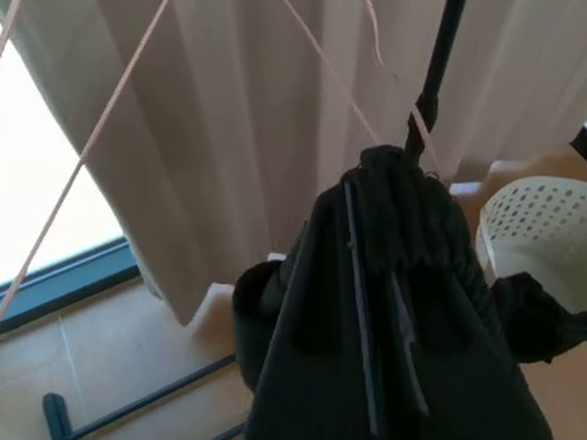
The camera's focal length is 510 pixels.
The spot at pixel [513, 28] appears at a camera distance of 100 cm.
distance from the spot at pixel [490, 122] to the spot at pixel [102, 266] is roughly 110 cm
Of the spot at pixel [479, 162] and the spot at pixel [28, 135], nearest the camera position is the spot at pixel [28, 135].
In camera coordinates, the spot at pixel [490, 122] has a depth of 131 cm.
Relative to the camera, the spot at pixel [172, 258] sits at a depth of 110 cm.
